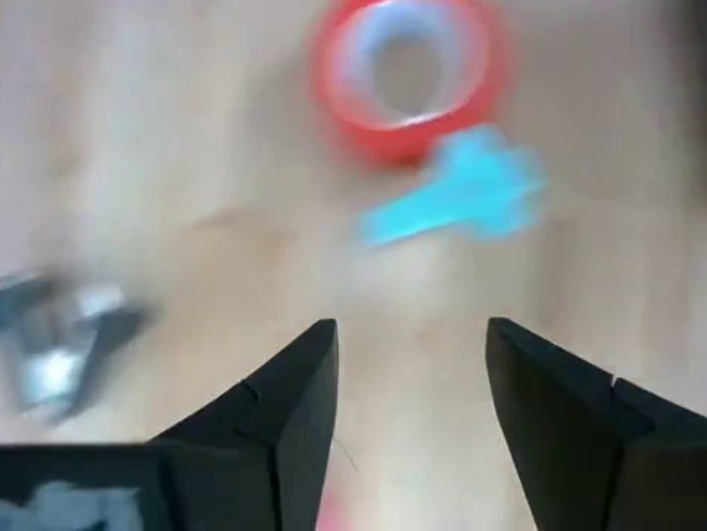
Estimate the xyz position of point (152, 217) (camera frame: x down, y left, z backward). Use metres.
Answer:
(-0.019, 0.078, -0.191)

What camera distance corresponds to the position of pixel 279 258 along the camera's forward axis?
182 millimetres

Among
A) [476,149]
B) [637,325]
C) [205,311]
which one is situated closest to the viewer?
[476,149]

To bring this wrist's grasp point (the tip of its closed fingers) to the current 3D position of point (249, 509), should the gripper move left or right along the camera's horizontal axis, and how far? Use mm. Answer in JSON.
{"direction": "left", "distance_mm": 27}

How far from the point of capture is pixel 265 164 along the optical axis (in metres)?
0.184

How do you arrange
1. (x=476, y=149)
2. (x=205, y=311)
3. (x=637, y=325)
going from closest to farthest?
(x=476, y=149) < (x=637, y=325) < (x=205, y=311)

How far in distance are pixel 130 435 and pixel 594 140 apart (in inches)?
8.06

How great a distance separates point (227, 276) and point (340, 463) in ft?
0.266

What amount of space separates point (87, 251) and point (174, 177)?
0.046 m

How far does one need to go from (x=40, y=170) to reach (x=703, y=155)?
0.250 meters

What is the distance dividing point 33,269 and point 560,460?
20.6 cm

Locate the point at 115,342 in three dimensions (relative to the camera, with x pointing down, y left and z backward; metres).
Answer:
(0.028, 0.085, -0.176)

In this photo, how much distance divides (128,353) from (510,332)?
153 mm

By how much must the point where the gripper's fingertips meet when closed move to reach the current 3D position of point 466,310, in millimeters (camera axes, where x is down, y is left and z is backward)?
(-2, -24, -62)

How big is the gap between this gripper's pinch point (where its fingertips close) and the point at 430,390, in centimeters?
6.9

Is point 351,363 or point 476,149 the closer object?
point 476,149

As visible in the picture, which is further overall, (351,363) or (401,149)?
(351,363)

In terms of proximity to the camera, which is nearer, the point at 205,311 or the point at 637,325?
the point at 637,325

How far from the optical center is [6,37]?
20.4 cm

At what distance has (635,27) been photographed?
0.163 m

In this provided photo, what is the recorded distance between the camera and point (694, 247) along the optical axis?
0.519 feet

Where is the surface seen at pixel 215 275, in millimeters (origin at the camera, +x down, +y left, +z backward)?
(4, 52, -186)

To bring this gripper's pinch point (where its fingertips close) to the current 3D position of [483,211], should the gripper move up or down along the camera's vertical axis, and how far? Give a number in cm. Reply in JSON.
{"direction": "up", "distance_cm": 3.4}

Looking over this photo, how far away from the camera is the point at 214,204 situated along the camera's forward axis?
0.187m

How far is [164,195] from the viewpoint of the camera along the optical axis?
190 mm

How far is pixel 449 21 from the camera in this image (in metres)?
0.153

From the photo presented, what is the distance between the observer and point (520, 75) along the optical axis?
169 millimetres
